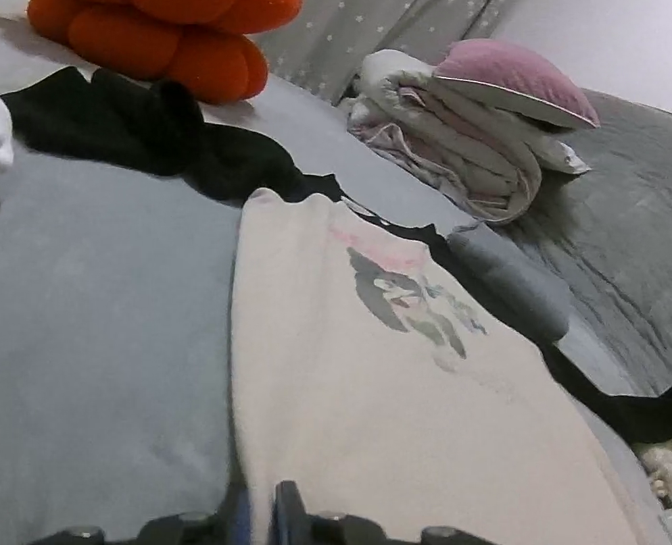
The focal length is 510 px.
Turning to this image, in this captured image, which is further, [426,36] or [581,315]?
[426,36]

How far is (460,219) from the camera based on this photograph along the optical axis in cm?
101.3

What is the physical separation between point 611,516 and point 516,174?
103.0cm

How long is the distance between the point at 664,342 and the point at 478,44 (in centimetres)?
78.6

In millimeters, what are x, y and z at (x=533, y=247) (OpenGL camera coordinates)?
(496, 79, -1211)

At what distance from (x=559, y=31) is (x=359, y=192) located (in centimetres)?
188.3

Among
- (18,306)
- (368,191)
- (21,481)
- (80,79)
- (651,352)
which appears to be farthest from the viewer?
(651,352)

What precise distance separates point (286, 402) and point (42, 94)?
0.253m

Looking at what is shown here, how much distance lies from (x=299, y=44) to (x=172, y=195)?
2205mm

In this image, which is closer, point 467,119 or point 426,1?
point 467,119

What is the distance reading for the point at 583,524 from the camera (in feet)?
0.812

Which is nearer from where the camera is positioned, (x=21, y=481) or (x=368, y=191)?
(x=21, y=481)

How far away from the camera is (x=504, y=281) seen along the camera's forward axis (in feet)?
2.029

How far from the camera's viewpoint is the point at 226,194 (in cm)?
34.1

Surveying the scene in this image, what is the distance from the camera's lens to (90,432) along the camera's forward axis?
126 mm

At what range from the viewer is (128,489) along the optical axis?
11.8 centimetres

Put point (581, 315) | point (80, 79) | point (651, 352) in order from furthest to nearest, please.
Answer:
point (581, 315) > point (651, 352) > point (80, 79)

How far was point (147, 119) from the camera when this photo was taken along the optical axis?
31.2 cm

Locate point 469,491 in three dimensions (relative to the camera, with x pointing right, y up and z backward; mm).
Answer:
(61, -93, -202)

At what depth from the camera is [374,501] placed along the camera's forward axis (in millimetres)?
162

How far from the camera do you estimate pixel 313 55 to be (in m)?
2.269

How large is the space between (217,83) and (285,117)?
0.757 feet

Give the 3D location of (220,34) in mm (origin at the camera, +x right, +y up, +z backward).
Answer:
(-128, 300, -568)
